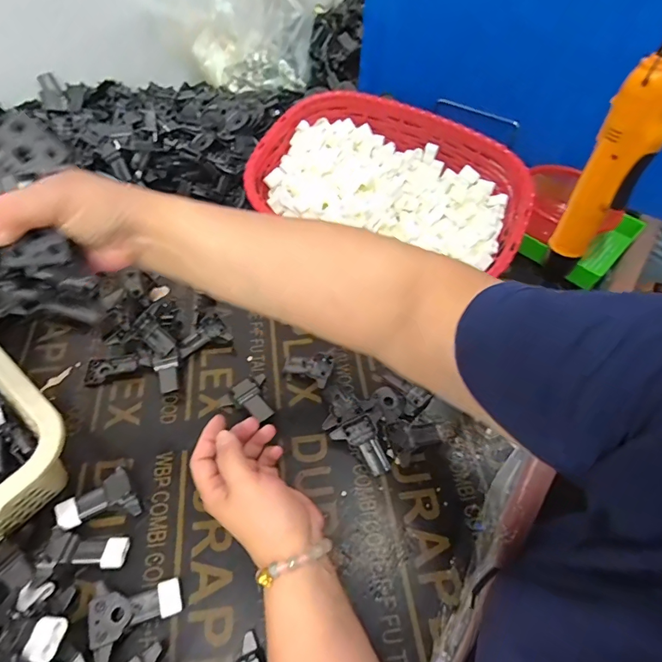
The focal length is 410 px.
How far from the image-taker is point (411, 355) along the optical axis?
327 millimetres

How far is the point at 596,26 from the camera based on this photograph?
0.47 metres

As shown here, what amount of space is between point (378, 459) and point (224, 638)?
0.653 ft

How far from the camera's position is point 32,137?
0.868 feet

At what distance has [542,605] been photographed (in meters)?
0.23

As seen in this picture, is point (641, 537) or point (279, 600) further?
point (279, 600)

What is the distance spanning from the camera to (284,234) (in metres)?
0.32

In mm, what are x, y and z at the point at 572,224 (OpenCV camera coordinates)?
(220, -97, 378)

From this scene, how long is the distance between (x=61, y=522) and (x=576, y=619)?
39.7cm

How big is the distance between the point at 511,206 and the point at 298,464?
43.3 cm

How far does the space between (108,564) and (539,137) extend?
908 mm

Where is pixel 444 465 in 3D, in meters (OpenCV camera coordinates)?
(0.117, 0.138, 0.427)

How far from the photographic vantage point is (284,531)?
31.8cm

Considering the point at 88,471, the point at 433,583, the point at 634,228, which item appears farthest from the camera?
the point at 634,228

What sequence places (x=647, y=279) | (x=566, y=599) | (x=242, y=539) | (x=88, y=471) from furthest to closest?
1. (x=647, y=279)
2. (x=88, y=471)
3. (x=242, y=539)
4. (x=566, y=599)

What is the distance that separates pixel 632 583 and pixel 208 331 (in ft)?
1.47

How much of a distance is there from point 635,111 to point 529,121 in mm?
508

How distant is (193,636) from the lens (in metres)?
0.34

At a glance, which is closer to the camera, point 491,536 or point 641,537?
point 641,537

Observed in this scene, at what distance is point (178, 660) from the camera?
33.1 cm

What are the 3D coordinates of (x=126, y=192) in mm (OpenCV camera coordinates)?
(-148, -100, 299)

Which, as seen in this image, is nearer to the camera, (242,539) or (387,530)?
(242,539)

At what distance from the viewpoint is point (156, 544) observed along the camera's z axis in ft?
1.24
